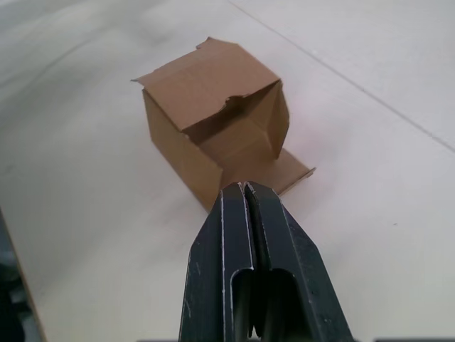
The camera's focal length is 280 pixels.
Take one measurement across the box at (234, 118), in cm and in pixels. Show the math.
True span ≈ 12.2 cm
Edges: (156, 146), (285, 101)
Apparent span = sqrt((285 - 156)^2 + (146 - 101)^2) = 137 px
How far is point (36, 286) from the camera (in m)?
0.201
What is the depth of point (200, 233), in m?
0.070
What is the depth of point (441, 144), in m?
0.263
